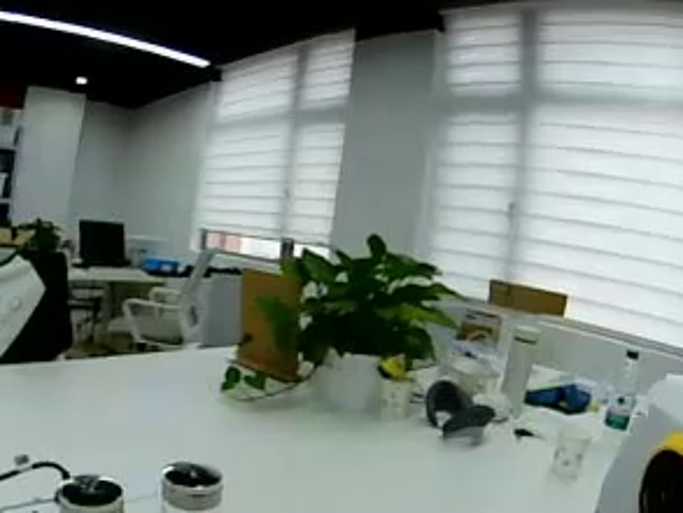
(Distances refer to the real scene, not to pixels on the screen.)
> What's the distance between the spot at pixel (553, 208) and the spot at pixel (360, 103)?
About 5.0 ft
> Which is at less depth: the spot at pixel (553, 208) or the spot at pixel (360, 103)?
The spot at pixel (553, 208)
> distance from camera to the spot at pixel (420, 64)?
About 9.7 ft
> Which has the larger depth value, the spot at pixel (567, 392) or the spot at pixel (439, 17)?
The spot at pixel (439, 17)
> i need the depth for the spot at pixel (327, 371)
About 3.3 ft
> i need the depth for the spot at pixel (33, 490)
About 1.5 ft
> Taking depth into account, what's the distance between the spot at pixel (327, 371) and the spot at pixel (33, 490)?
About 2.1 ft
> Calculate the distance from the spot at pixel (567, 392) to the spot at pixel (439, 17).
About 8.3 ft
